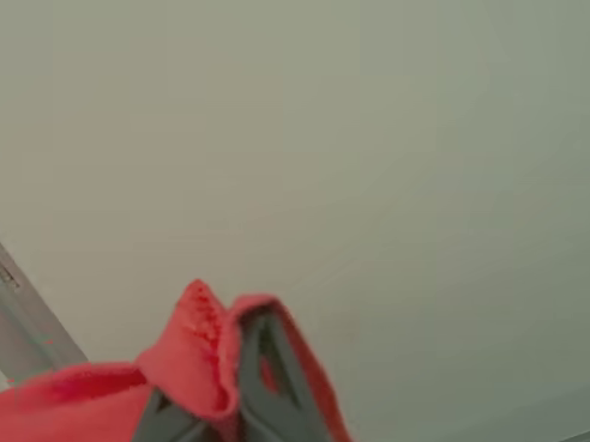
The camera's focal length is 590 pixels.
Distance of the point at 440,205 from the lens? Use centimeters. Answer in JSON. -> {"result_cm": 47.6}
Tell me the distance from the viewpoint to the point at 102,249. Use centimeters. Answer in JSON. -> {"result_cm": 44.9}
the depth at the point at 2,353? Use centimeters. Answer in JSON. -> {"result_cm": 47.3}
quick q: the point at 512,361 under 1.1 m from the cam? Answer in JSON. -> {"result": true}
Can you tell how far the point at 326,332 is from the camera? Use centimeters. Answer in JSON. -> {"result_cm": 51.0}
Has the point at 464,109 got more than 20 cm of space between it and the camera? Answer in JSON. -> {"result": true}
